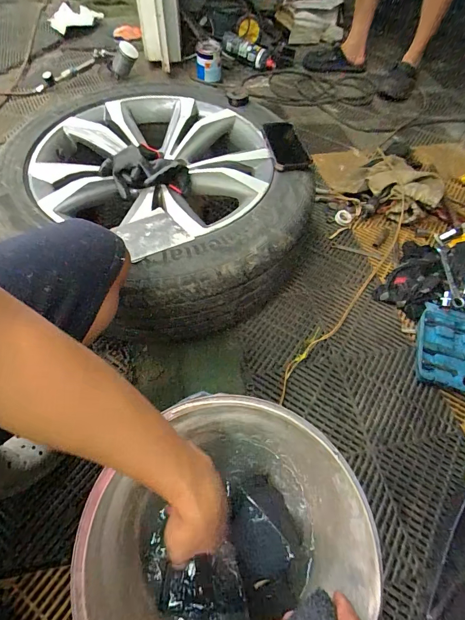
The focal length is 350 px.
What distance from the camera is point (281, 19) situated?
1.557 meters

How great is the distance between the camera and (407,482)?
648mm

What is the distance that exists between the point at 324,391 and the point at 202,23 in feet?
5.766

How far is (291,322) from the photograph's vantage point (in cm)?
83.5

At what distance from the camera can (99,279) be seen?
45.1 cm

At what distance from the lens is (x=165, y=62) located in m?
1.406

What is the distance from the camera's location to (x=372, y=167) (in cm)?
107.4

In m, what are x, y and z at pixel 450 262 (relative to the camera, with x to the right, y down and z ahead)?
(0.559, -0.120, 0.891)

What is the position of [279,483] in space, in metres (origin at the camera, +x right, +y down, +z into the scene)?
(0.076, 0.278, 0.558)

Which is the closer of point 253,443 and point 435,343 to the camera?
point 253,443

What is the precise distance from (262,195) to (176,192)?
186 millimetres

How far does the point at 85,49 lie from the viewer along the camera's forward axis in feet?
5.002

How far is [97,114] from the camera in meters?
0.889

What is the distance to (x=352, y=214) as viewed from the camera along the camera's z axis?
1.042 metres

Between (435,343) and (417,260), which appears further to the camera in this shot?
(417,260)

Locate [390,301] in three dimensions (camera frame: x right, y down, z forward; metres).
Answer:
(0.393, -0.022, 0.865)

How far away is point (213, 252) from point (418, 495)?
1.901 ft

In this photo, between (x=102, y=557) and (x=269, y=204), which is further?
(x=269, y=204)

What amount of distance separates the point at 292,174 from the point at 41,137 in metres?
0.561

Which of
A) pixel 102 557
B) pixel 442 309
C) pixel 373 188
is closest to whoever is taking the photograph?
pixel 102 557

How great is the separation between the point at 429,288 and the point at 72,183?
85.2 centimetres

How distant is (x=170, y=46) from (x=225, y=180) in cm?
92.5

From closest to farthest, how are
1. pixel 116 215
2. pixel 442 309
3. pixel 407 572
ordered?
pixel 407 572, pixel 116 215, pixel 442 309
